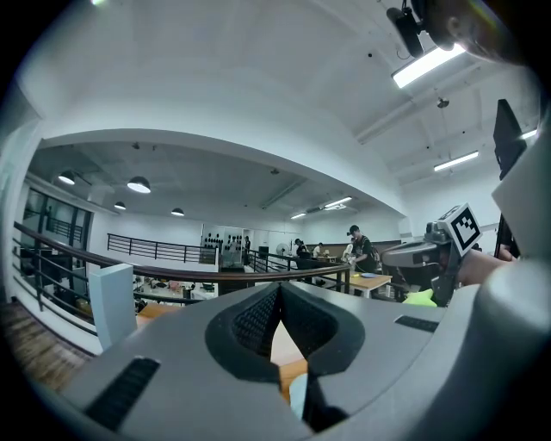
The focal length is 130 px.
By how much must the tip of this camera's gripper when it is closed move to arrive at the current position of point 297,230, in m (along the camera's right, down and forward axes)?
(1.014, 0.488, 6.103)

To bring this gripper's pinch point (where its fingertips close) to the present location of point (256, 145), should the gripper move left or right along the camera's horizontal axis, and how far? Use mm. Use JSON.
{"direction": "left", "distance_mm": 209}

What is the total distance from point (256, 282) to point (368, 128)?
10.432 feet

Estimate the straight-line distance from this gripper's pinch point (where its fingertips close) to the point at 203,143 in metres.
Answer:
1.42

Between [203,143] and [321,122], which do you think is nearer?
[203,143]

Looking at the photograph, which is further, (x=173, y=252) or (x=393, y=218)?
(x=173, y=252)

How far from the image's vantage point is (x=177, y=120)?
875 mm

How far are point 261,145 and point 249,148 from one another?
13.2cm

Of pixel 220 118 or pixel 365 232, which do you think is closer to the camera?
pixel 220 118

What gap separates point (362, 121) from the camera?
78.13 inches

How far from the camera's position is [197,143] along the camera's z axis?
3.430ft

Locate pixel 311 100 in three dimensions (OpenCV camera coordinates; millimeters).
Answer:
(609, -2079, 1759)

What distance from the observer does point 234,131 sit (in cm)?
111.1

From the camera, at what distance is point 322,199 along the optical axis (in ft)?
18.07

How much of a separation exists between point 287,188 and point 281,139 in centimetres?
332.4

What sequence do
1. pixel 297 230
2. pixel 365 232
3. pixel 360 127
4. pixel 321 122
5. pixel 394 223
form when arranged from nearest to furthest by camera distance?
pixel 321 122
pixel 360 127
pixel 394 223
pixel 365 232
pixel 297 230

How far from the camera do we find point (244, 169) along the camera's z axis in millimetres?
3757

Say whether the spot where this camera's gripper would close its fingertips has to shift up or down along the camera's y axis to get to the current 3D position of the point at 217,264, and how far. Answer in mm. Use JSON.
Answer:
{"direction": "down", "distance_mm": 1794}

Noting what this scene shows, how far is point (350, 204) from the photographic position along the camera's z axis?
5.02 m

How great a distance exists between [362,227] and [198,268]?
24.303 ft

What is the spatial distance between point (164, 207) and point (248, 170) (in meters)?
4.29

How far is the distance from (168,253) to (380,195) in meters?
7.86

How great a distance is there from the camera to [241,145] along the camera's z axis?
44.15 inches

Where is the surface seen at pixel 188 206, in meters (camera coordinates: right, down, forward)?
(-3.885, -0.577, 5.149)

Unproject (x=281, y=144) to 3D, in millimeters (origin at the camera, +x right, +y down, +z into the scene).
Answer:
(54, -840, 1337)

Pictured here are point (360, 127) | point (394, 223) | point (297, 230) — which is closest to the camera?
point (360, 127)

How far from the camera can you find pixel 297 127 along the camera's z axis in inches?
60.18
